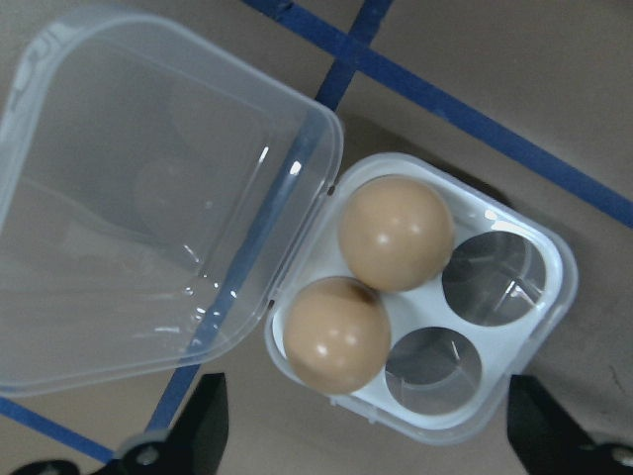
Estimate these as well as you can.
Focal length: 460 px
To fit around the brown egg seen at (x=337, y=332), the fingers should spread four centimetres.
